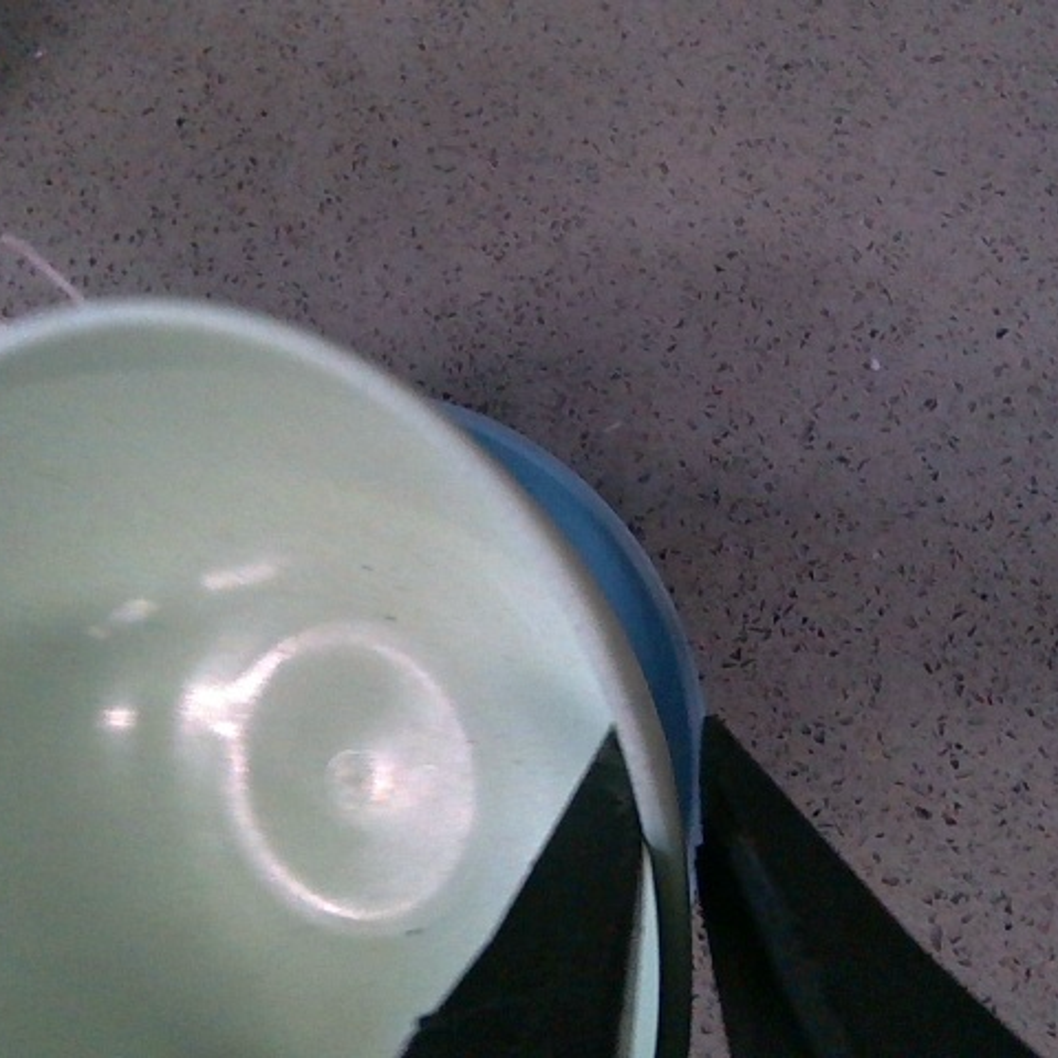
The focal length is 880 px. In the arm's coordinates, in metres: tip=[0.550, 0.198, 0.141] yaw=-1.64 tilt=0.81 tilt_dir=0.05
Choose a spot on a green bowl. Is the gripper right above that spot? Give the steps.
Green bowl: at (199, 728)
Where the gripper would land: (640, 736)
Offset right in the image ≈ -0.078 m
Offset up in the image ≈ 0.004 m
Image right, in the arm's axes = (cos(yaw), sin(yaw)) = (cos(-1.64), sin(-1.64)) = (-0.069, -0.998)
Image up, in the arm's axes = (-sin(yaw), cos(yaw)) = (0.998, -0.069)
Move = offset right · image right + offset up · image up = -0.078 · (-0.069, -0.998) + 0.004 · (0.998, -0.069) = (0.009, 0.078) m
Target = tip + move = (0.550, 0.198) + (0.009, 0.078) = (0.559, 0.276) m
Length of the move = √(0.009² + 0.078²) = 0.079 m
Lined up (within 0.02 m)? 0.079 ≥ 0.02, so no
